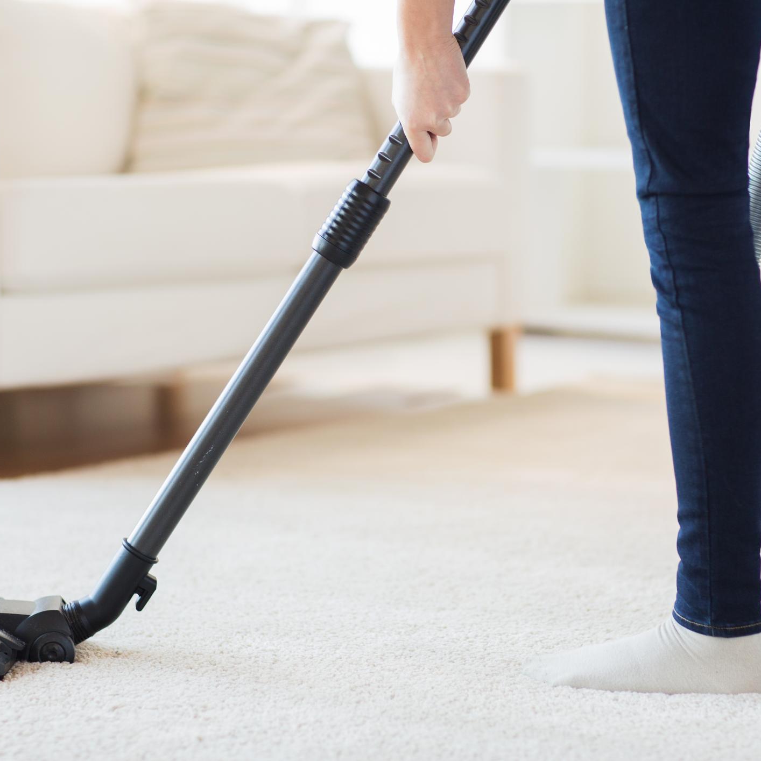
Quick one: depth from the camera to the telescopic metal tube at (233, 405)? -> Around 205.9 centimetres
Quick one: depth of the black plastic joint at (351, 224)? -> Around 205.2 centimetres
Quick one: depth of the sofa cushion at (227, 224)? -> Around 352.3 centimetres
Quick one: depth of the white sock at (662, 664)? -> Around 200.1 centimetres
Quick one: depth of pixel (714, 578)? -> Around 192.2 centimetres
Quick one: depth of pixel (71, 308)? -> Around 325.5 centimetres
